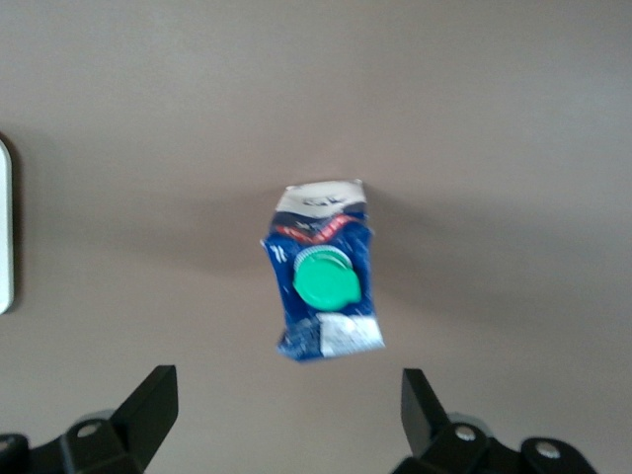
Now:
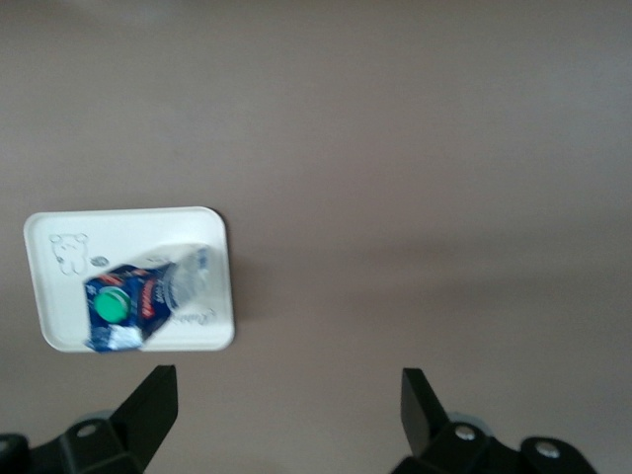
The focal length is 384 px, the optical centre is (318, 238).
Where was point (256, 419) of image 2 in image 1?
[33, 406]
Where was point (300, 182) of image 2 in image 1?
[126, 129]
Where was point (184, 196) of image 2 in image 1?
out of view
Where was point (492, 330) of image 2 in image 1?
[336, 380]
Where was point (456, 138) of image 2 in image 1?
[350, 130]
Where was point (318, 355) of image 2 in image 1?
[119, 354]
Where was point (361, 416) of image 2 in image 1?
hidden
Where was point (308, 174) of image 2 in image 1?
[138, 121]
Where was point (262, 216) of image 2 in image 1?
[67, 162]
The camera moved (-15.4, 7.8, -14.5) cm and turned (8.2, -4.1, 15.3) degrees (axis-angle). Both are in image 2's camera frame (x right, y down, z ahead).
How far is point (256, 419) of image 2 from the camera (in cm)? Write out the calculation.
Match in image 1: (33, 406)
Lens distortion: small
Without the rotation = (33, 406) rotated by (-8.2, 4.1, -15.3) degrees = (113, 537)
Disparity in x = 113 - 256 = -143 px
Pixels from centre = 113 - 318 = -205 px
Depth = (focal length * move right - pixels from centre * move ahead) / disparity = (384 * (-15.4) - (-205) * (-14.5)) / (-143) = (-5913.6 - 2972.5) / (-143) = -8886.1 / (-143) = 62.1 cm
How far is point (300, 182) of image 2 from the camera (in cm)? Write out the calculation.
Match in image 1: (126, 129)
Lens distortion: small
Without the rotation = (126, 129) rotated by (-8.2, 4.1, -15.3) degrees = (149, 236)
Disparity in x = 149 - 300 = -151 px
Pixels from centre = 149 - 318 = -169 px
Depth = (focal length * move right - pixels from centre * move ahead) / disparity = (384 * (-15.4) - (-169) * (-14.5)) / (-151) = (-5913.6 - 2450.5) / (-151) = -8364.1 / (-151) = 55.4 cm
